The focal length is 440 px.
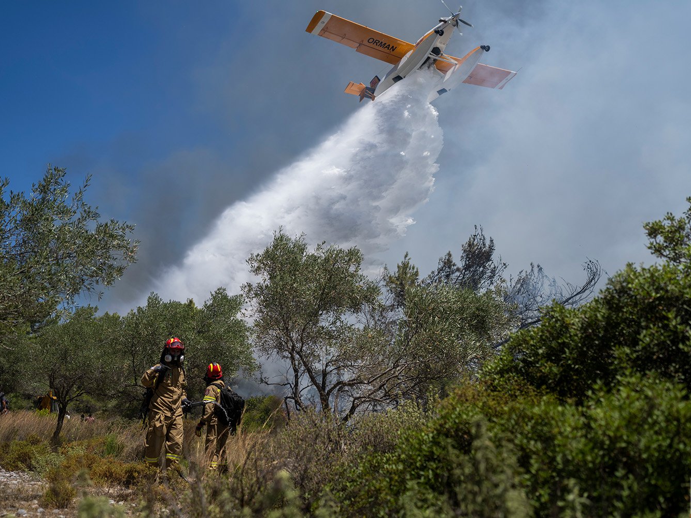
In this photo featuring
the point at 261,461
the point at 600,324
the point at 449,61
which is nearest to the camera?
the point at 600,324

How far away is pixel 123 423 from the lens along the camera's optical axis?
1537 cm

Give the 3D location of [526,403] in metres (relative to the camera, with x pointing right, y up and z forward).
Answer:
(1.49, -1.19, 3.64)

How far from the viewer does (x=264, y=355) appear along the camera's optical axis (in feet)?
47.7

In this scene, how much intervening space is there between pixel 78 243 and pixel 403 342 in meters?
8.29

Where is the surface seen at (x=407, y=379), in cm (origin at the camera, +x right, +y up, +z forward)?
(170, -332, 1217)

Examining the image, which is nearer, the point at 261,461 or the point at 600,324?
the point at 600,324

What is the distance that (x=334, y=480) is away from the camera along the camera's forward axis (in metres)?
4.60

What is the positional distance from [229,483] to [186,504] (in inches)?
16.2

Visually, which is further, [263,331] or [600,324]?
[263,331]

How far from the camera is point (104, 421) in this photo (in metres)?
15.3

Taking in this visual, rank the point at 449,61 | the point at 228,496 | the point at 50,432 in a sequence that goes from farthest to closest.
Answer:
the point at 449,61, the point at 50,432, the point at 228,496

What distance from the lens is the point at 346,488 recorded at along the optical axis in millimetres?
4413

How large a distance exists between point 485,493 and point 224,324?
1583cm

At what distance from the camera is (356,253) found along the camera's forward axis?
13226 mm

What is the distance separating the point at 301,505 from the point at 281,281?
8.33m

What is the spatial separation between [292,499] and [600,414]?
6.87ft

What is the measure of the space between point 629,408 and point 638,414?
63 mm

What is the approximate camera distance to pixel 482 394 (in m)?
4.17

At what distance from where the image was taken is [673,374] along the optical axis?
3569 mm

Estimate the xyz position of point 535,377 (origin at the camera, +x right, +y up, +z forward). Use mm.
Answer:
(1919, -1205, 4473)

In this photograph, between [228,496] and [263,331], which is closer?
[228,496]

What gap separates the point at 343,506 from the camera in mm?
3876
